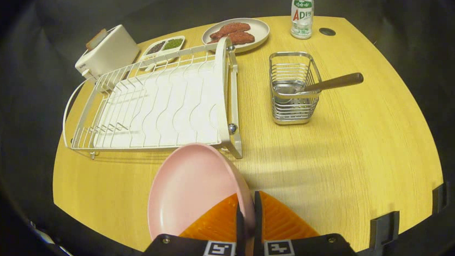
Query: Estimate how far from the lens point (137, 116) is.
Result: Close to 0.382 m.
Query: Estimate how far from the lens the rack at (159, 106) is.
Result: Close to 0.379 m.
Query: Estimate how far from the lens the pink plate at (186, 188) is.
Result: Close to 0.212 m.
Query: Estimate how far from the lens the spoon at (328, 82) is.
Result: Close to 0.179 m.
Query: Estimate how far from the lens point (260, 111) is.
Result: Close to 0.322 m.
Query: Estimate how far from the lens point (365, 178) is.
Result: Close to 0.210 m.
